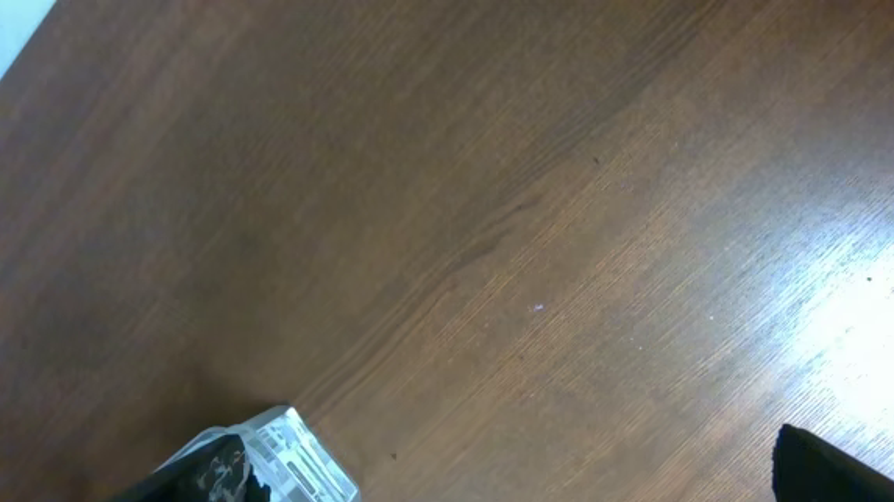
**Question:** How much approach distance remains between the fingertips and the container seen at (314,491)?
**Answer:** 202 mm

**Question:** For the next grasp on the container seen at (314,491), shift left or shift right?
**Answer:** left

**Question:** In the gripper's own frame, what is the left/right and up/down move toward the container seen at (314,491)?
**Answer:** left 133 mm / down 228 mm

